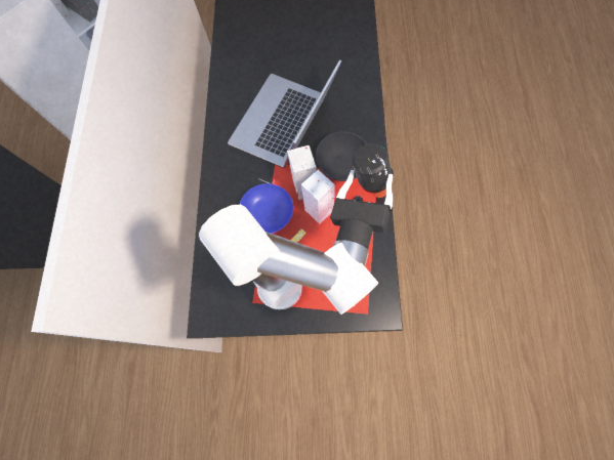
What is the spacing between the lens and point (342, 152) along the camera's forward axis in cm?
134.9

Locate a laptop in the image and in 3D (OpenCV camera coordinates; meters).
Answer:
(278, 119), at (-0.098, -0.392, 1.398)

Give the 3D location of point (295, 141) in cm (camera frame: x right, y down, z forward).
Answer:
(-3.0, -25.7, 114.4)

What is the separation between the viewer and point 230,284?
122.5cm

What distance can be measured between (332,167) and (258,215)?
0.30 meters

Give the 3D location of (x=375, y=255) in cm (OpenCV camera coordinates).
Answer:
(22.1, 8.2, 122.7)

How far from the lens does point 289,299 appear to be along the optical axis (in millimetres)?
1163

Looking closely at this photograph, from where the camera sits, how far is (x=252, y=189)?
1.29 meters

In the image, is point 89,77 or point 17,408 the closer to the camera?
point 89,77

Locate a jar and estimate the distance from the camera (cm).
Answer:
[372,167], 85.9 cm

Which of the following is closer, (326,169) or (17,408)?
(326,169)

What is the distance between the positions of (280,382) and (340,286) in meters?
1.33

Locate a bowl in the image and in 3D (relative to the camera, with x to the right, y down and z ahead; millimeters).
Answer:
(338, 155), at (113, -260, 1348)

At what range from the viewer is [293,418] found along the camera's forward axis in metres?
1.86

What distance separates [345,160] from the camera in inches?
52.77

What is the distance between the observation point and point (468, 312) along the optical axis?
1964 millimetres

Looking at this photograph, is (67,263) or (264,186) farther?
(264,186)

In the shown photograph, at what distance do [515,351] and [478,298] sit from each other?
314 millimetres

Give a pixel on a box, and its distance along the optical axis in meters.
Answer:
(318, 196), 1.092 meters

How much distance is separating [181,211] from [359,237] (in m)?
0.90

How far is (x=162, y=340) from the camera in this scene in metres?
1.30
